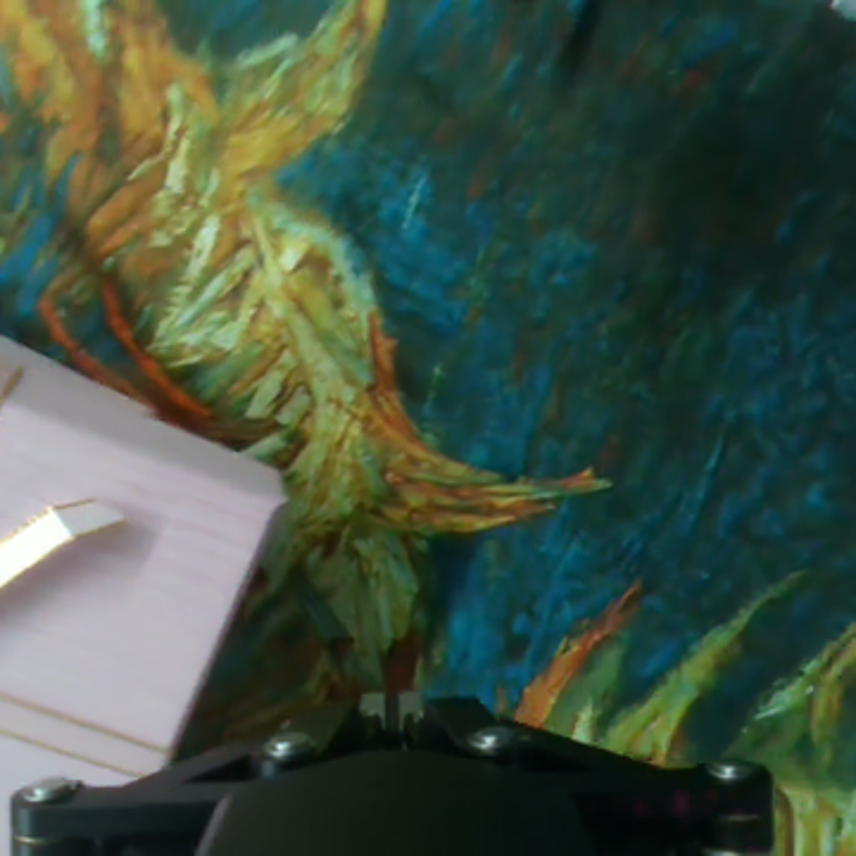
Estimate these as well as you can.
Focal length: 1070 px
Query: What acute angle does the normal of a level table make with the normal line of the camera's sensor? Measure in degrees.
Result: 7
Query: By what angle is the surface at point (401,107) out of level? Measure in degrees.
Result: 0
